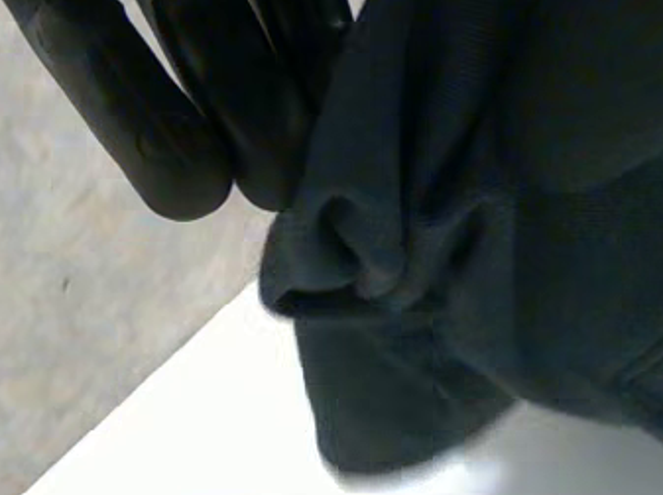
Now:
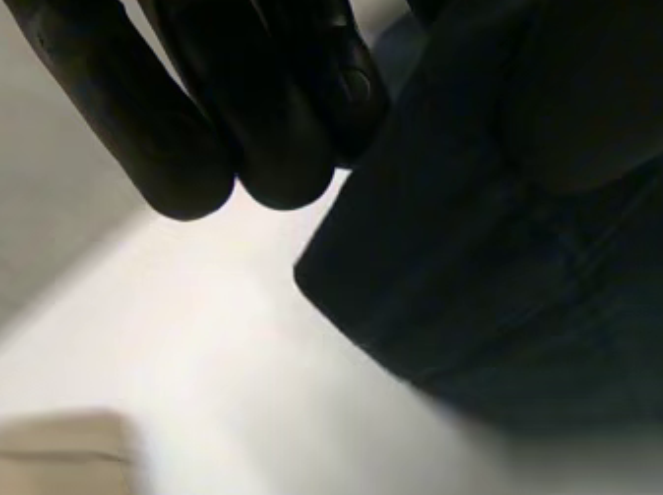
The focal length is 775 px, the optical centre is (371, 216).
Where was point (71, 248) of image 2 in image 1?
[162, 338]
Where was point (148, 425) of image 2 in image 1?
out of view
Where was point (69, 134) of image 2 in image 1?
[162, 230]
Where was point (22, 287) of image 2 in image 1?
[116, 378]
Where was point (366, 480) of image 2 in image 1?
out of view
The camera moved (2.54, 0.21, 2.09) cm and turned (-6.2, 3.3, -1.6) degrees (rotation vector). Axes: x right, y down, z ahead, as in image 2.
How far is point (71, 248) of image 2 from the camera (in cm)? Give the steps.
In image 1: (162, 338)
Lens distortion: small
Corrected for the turn = (162, 338) rotated by (6.2, -3.3, 1.6) degrees = (114, 248)
Parallax in x = 114 - 71 = 43 px
Pixels from centre = 114 - 371 = -257 px
Depth = (focal length · move right - pixels from centre · move ahead) / parallax = (775 · 2.54 - (-257) · 2.09) / 43 = (1968.5 - (-537.13)) / 43 = 2505.63 / 43 = 58.3 cm
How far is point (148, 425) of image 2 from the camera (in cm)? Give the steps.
In image 1: out of view, so can't triangulate
Estimated depth ≈ 39.0 cm
